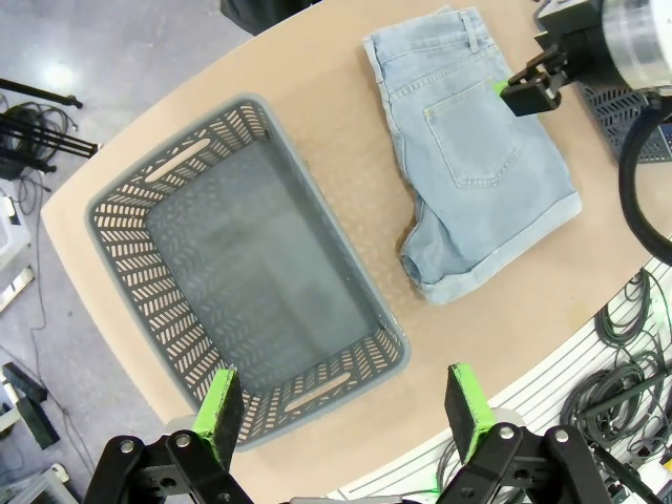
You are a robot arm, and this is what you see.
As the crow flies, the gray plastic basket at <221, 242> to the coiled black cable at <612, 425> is 88.2 cm.
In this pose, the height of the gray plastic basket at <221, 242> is 11.6 cm.
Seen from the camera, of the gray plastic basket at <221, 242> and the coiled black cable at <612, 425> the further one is the coiled black cable.
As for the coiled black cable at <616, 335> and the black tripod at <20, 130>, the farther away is the black tripod.
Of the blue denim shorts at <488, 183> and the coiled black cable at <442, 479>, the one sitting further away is the coiled black cable.
